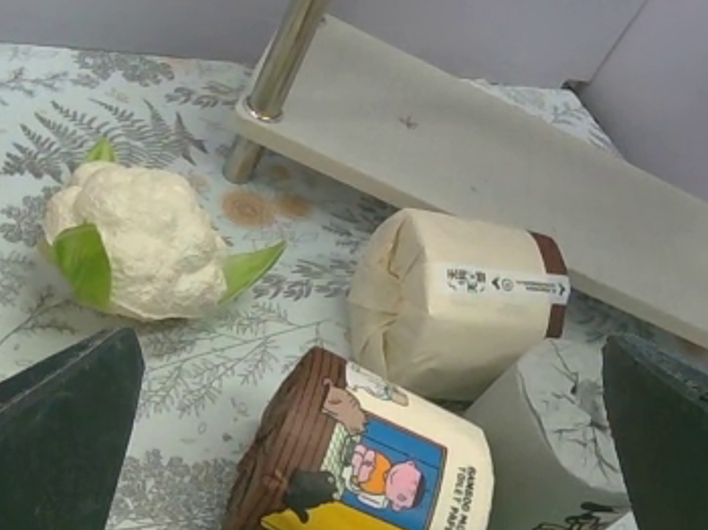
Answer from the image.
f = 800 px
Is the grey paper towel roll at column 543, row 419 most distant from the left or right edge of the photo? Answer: left
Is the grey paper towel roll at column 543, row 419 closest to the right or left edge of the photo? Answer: right
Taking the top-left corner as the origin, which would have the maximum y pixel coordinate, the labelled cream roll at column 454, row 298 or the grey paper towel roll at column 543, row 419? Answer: the grey paper towel roll
